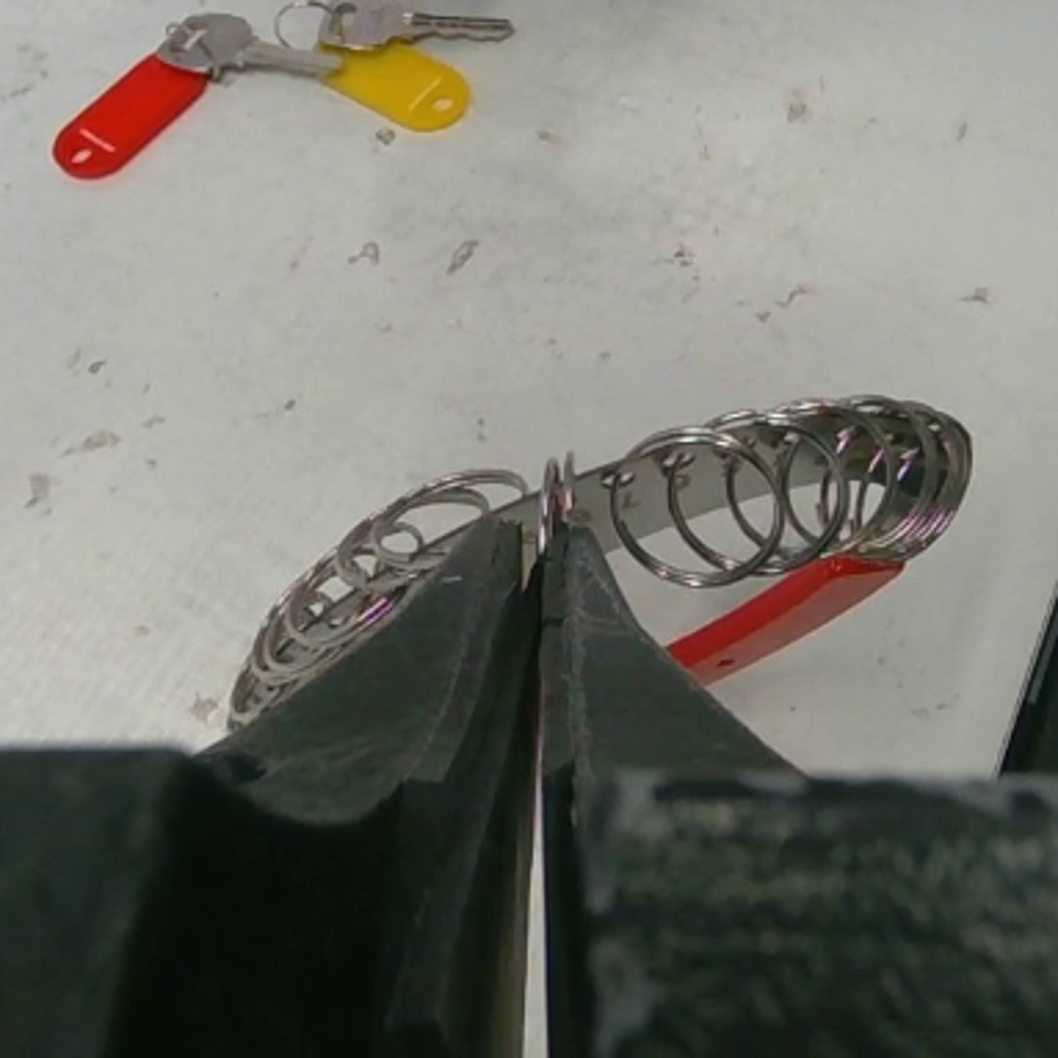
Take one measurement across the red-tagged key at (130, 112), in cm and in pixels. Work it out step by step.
Physical size ≈ 4.2 cm
Opposite edges: (66, 172), (178, 70)
Size in the image = √((178 - 66)² + (172 - 70)²) = 151 px
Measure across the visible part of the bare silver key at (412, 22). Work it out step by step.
Physical size ≈ 5.2 cm
Opposite edges: (324, 22), (509, 22)
Size in the image = 509 - 324 = 185 px
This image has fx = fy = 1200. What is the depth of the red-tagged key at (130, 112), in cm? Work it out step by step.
Depth = focal length × physical size / size in the image = 1200 × 4.2 / 151 = 33.4 cm
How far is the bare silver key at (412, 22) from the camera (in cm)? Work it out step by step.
Depth = focal length × physical size / size in the image = 1200 × 5.2 / 185 = 33.7 cm
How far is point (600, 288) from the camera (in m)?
0.291
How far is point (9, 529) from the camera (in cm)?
27.0
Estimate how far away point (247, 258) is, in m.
0.300
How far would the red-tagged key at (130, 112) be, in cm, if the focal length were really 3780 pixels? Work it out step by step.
Depth = focal length × physical size / size in the image = 3780 × 4.2 / 151 = 105.1 cm
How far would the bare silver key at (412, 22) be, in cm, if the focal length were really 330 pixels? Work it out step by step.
Depth = focal length × physical size / size in the image = 330 × 5.2 / 185 = 9.3 cm
